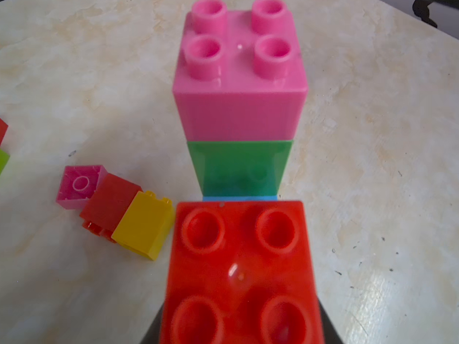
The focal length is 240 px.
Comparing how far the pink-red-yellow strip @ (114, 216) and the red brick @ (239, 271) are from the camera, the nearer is the red brick.
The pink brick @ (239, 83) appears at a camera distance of 6.0 centimetres.
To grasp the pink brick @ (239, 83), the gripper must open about 3.3 centimetres.
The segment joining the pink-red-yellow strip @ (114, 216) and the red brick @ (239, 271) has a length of 16.7 centimetres.
